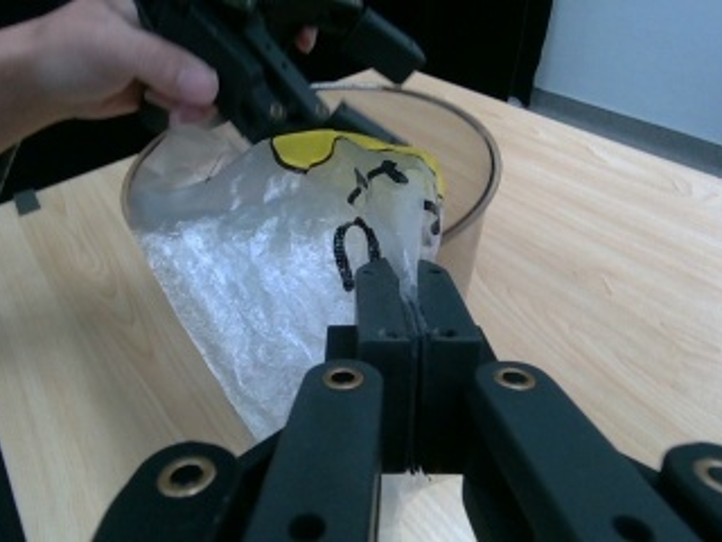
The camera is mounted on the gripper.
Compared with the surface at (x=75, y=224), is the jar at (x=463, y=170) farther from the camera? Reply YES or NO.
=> NO
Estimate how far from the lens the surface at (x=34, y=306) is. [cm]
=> 38.5
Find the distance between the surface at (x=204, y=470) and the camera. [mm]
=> 56
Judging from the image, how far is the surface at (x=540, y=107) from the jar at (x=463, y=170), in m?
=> 1.847
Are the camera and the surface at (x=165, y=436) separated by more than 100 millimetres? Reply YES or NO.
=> YES
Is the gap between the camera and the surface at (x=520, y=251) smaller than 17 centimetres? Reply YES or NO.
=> NO
